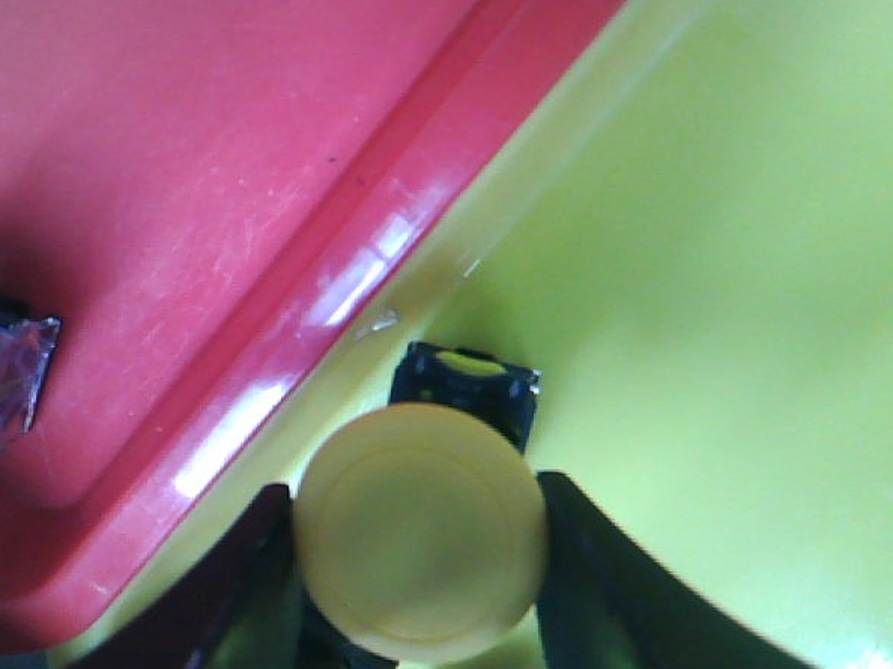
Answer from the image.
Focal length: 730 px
The red tray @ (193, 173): nearer than 5 cm to the end effector's fingertips?
a. No
b. Yes
a

I'd like to know the vertical offset, gripper frame, from my fingers' line to the yellow button.
Up by 1.3 cm

The yellow button is how far from the camera?
a. 15.8 cm
b. 10.3 cm
c. 24.1 cm
b

